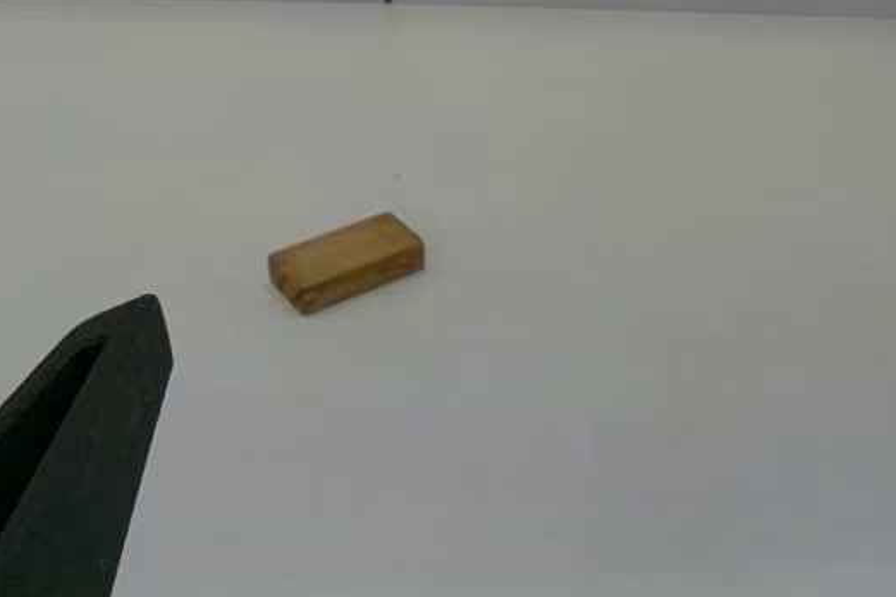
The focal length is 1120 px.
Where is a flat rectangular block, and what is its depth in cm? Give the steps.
Position in the image: (344, 262)
Edges: (275, 289), (419, 235)
Size in pixels = sqrt((419 - 275)**2 + (289 - 235)**2) = 154 px
Physical size ~ 7.0 cm
Depth = focal length * physical size / size in pixels = 1120 * 7.0 / 154 = 50.9 cm
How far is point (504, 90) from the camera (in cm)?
63.0
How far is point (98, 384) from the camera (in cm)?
10.6
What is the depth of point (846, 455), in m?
0.43
